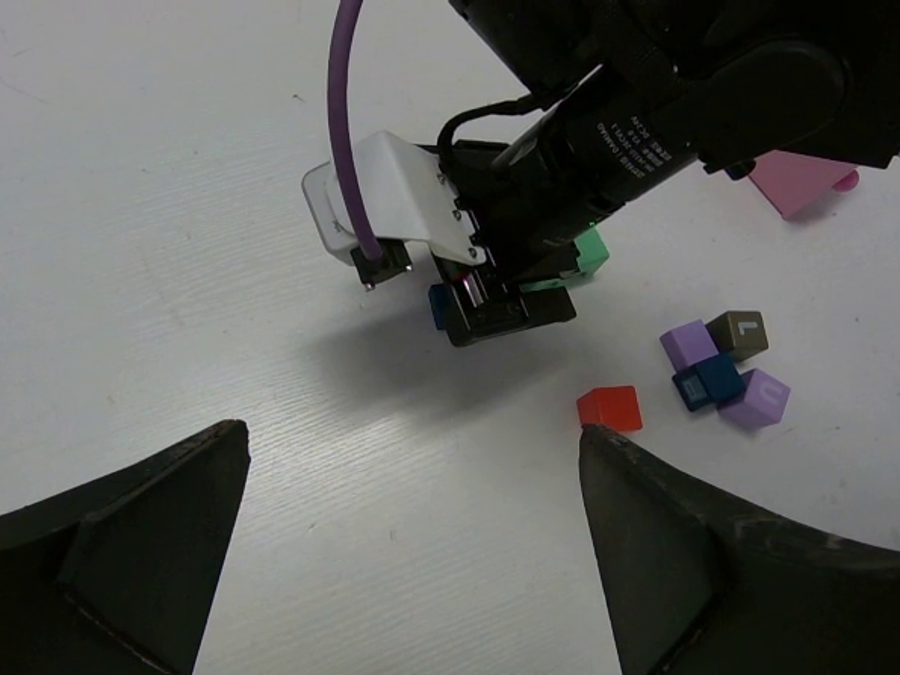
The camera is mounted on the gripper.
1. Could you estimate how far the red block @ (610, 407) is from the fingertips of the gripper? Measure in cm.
26.4 centimetres.
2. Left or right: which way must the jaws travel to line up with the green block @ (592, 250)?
Right.
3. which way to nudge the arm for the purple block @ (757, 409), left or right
Right.
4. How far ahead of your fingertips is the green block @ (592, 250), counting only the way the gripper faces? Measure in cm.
24.8 centimetres.
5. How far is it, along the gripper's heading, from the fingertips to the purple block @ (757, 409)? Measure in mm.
154 millimetres.
